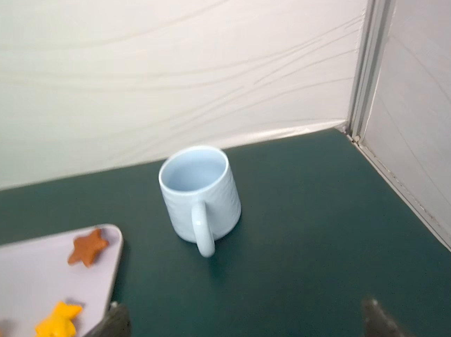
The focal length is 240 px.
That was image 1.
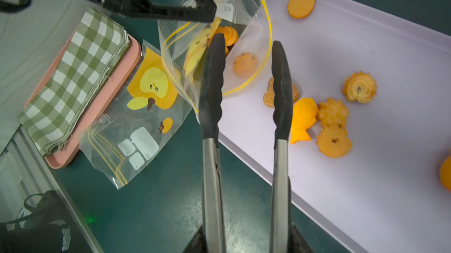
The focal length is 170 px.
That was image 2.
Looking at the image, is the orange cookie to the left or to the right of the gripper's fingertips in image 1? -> left
